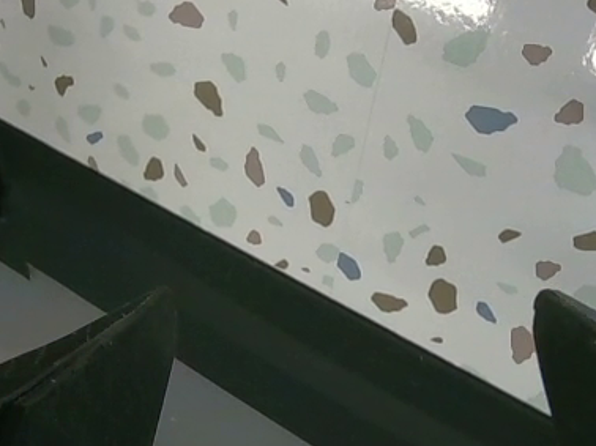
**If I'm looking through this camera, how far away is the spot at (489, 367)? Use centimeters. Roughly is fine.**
28

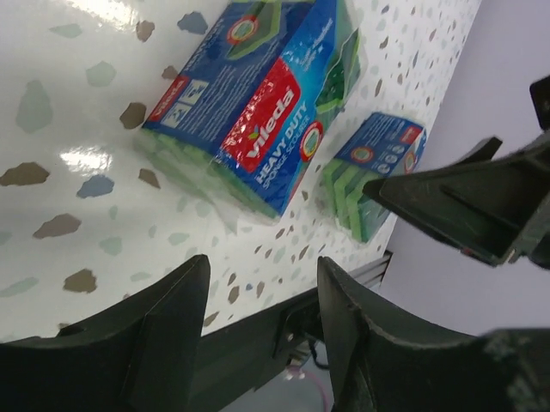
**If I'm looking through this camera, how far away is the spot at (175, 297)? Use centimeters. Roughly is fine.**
10

